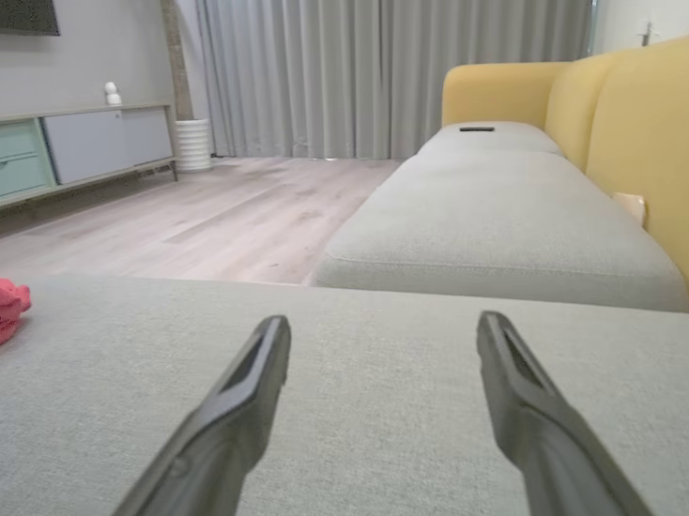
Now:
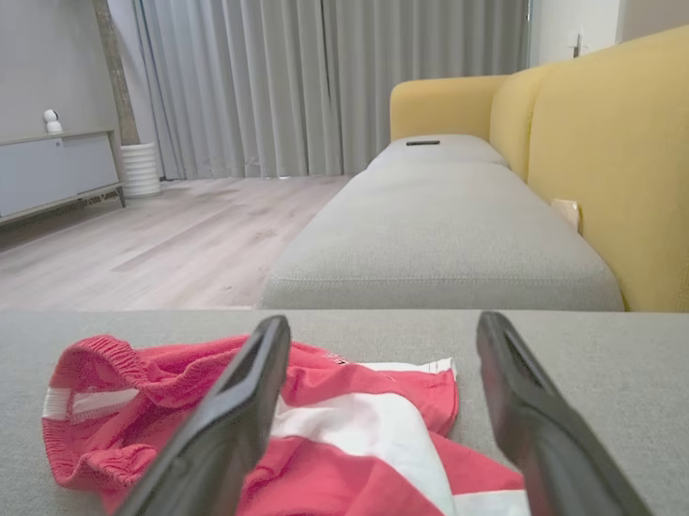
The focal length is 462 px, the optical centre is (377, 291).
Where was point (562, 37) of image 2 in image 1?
[631, 24]
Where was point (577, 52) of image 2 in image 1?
[647, 40]
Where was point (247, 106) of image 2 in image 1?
[299, 86]
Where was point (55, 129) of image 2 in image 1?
[115, 101]
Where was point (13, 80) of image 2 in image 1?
[77, 51]
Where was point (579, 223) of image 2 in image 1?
[645, 219]
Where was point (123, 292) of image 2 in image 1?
[174, 263]
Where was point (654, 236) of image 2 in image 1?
out of view
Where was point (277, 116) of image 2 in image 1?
[328, 97]
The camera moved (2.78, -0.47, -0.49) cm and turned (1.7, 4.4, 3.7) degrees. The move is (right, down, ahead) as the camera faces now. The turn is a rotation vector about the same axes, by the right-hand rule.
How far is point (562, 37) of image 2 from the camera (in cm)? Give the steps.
In image 1: (631, 24)
Lens distortion: small
Corrected for the turn = (631, 24) rotated by (-1.7, -4.4, -3.7) degrees = (567, 37)
Shift in x = 567 − 562 = 5 px, too small to triangulate
Estimated depth ≈ 235.3 cm
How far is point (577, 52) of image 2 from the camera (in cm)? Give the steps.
In image 1: (647, 40)
Lens distortion: small
Corrected for the turn = (647, 40) rotated by (-1.7, -4.4, -3.7) degrees = (583, 52)
Shift in x = 583 − 577 = 6 px, too small to triangulate
Estimated depth ≈ 208.2 cm
